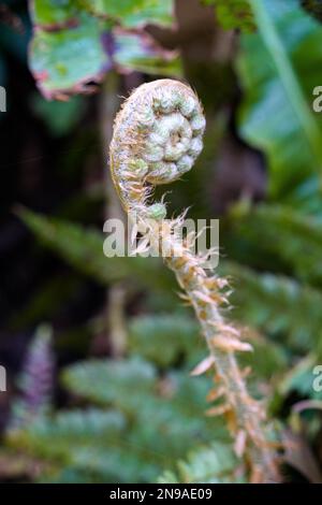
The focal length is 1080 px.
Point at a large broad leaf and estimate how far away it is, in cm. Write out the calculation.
Position in the image: (69, 58)
Endpoints: (35, 78), (101, 34)
Size in the image = sqrt((101 - 35)^2 + (78 - 34)^2) = 79 px
True size: about 3.5 cm
Distance from the camera = focal length * true size / size in the image = 1080 * 3.5 / 79 = 47.8 cm
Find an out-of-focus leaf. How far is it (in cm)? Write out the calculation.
Position in the image: (93, 254)
Endpoints: (19, 216), (171, 288)
Size in the image = sqrt((171 - 19)^2 + (288 - 216)^2) = 168 px
True size: about 8.7 cm
Distance from the camera = focal length * true size / size in the image = 1080 * 8.7 / 168 = 55.9 cm
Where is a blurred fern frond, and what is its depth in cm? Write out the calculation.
Position in the image: (204, 466)
Endpoints: (159, 478), (235, 459)
Size in the image = sqrt((235 - 159)^2 + (478 - 459)^2) = 78 px
True size: about 2.9 cm
Distance from the camera = focal length * true size / size in the image = 1080 * 2.9 / 78 = 40.2 cm
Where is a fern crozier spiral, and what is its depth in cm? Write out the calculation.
Position in the image: (155, 141)
Endpoints: (129, 211), (177, 81)
Size in the image = sqrt((177 - 129)^2 + (211 - 81)^2) = 139 px
True size: about 4.1 cm
Distance from the camera = focal length * true size / size in the image = 1080 * 4.1 / 139 = 31.9 cm
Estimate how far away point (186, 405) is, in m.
0.483
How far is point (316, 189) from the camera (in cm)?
53.5
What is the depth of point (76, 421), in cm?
49.9
